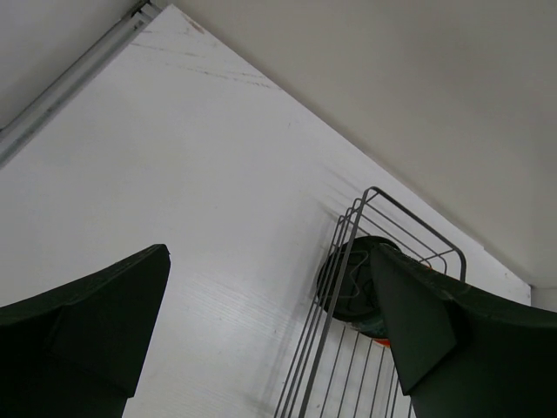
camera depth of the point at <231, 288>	50.1 cm
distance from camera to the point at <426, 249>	74.4 cm
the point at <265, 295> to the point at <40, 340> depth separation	45.5 cm
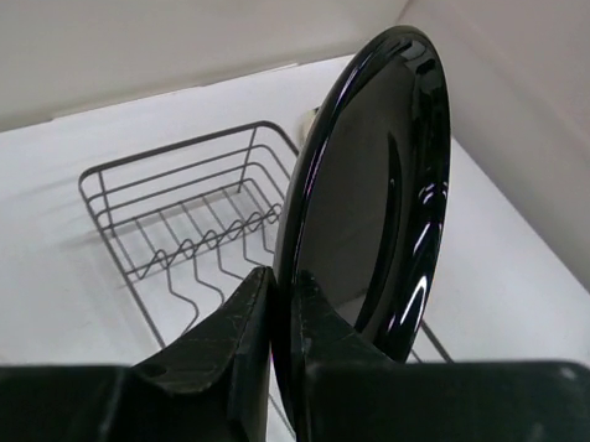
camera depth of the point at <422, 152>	21.2 cm
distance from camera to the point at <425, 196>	22.3 cm
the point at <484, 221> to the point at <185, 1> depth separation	19.9 cm
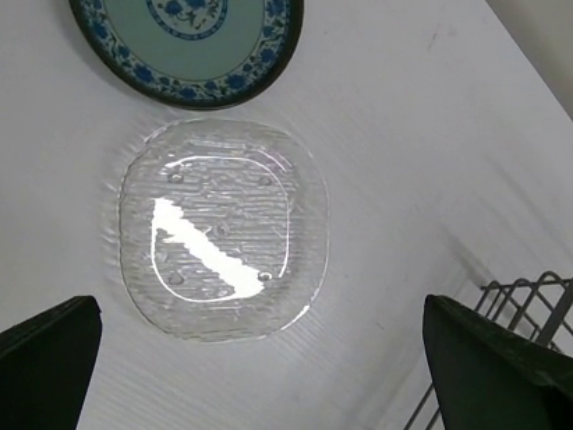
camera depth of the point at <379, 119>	42.1 cm
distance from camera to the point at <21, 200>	31.1 cm
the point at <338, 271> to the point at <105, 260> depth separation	7.5 cm
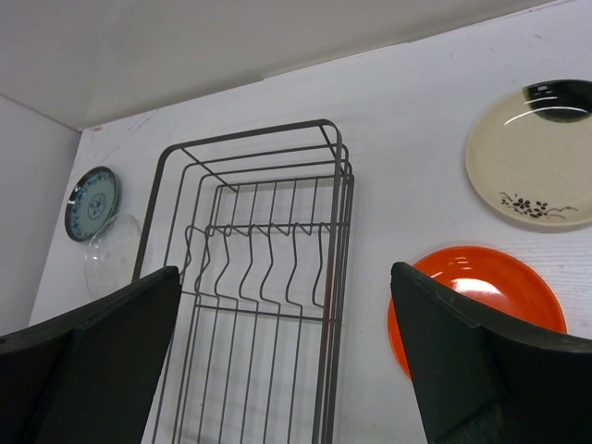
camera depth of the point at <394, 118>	44.9 cm
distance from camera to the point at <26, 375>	6.5 cm
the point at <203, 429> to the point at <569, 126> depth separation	10.1 cm
